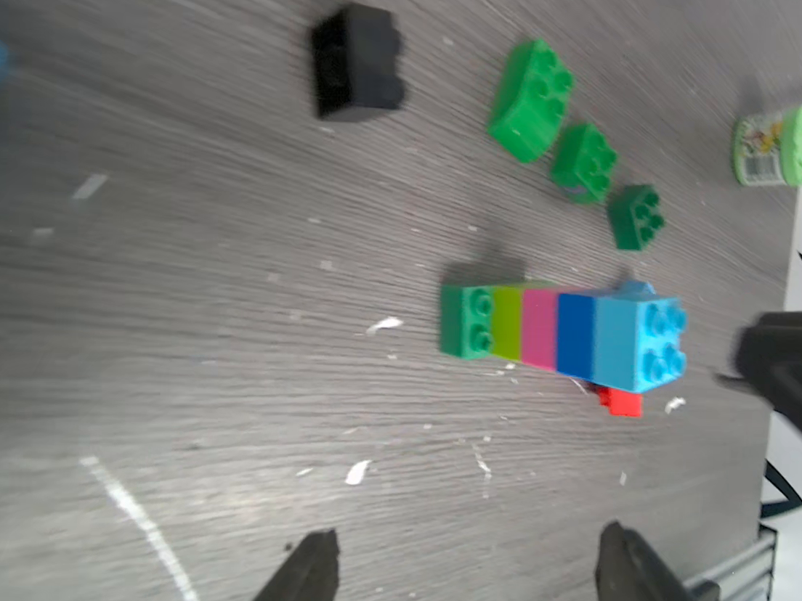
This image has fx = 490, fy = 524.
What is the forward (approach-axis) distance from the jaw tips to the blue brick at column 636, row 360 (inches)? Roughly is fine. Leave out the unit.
3
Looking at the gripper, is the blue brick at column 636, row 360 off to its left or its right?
right
